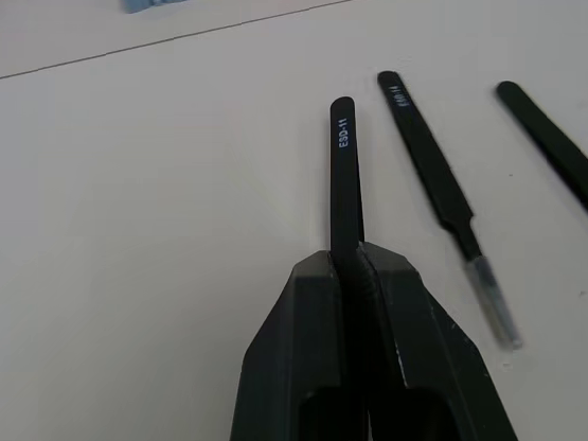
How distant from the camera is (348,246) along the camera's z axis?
105 millimetres

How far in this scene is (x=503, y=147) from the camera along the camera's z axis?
12.9 centimetres

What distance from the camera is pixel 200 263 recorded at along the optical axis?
0.10 meters

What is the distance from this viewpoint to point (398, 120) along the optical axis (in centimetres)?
13.6

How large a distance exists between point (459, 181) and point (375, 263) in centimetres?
5.8

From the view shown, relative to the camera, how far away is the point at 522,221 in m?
0.11

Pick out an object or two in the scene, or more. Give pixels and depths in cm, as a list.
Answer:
- tweezers [343,178]: 11.8 cm

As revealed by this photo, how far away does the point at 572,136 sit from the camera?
0.13m

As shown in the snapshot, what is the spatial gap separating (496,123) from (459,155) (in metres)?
0.02

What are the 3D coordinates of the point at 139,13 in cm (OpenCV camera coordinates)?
(-7.0, -9.4, 18.7)

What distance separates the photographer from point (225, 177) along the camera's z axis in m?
0.12

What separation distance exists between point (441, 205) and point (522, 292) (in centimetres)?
3.0

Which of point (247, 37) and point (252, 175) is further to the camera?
point (247, 37)

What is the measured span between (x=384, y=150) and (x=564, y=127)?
0.06 meters

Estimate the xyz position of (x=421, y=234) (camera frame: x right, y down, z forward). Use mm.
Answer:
(34, 4, 111)

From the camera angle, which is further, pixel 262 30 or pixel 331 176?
pixel 262 30

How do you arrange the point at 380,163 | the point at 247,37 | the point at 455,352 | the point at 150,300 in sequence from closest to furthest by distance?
the point at 455,352 < the point at 150,300 < the point at 380,163 < the point at 247,37

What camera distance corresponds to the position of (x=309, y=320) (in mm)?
66
